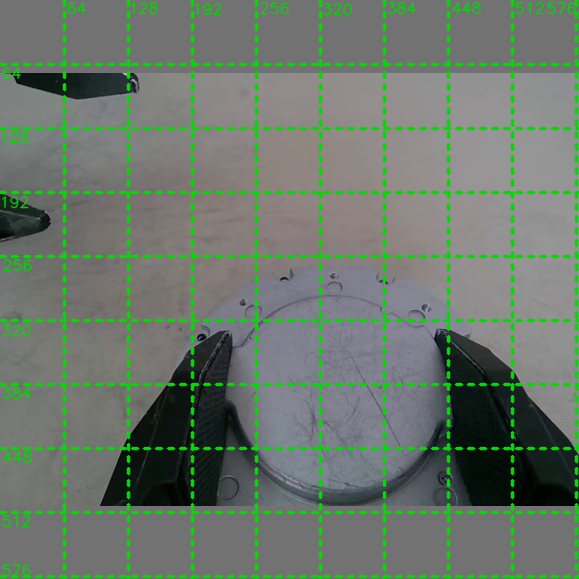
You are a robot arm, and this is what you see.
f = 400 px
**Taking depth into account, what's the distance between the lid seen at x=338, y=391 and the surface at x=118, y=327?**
About 4.1 in.

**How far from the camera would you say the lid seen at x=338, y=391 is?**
The depth is 3.7 in.

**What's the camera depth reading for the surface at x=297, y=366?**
Close to 3.9 in.

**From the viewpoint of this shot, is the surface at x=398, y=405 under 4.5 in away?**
Yes.

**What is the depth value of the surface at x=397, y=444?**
That's 3.4 in.

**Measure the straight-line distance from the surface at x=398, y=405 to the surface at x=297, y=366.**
Close to 1.0 in.

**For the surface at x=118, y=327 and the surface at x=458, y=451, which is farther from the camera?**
The surface at x=118, y=327.

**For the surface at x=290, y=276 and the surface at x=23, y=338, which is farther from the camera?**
My answer is the surface at x=23, y=338.

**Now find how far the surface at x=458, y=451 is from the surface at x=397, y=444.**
roughly 0.5 in

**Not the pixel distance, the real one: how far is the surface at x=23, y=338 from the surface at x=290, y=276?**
They're about 4.6 in apart.

